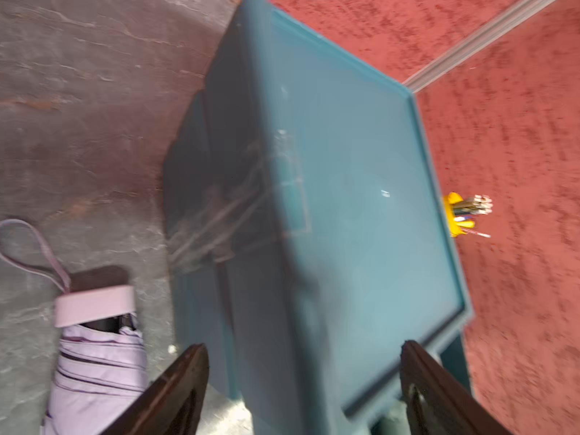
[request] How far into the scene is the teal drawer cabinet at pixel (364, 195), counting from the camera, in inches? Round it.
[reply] around 6 in
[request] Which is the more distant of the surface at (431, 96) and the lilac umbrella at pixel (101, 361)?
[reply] the surface at (431, 96)
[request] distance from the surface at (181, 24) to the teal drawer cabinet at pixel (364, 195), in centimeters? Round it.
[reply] around 39 cm
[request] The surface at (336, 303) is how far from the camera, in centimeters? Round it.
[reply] around 12 cm
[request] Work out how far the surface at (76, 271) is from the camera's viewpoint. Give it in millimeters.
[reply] around 239 mm
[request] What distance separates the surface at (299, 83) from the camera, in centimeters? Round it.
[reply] around 14 cm
